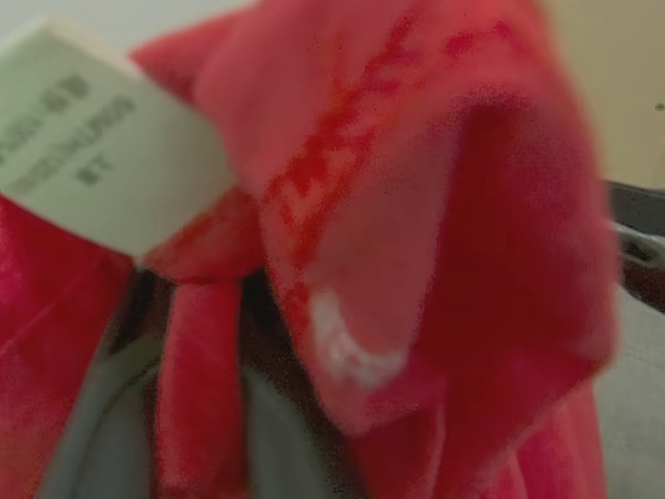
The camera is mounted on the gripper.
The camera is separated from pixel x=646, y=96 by 84 centimeters.
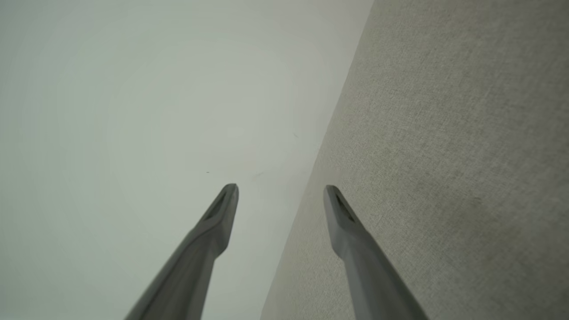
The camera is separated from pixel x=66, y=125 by 60 centimeters.
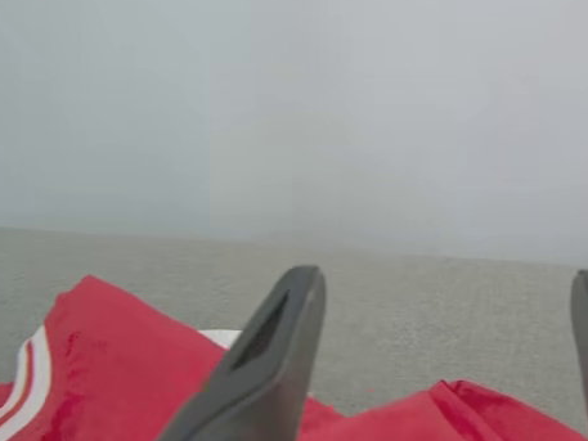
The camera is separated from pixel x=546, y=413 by 27 centimeters.
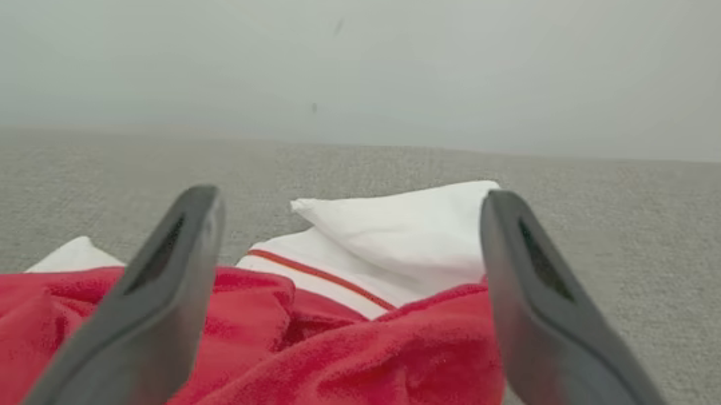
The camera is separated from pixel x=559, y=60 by 62 centimeters.
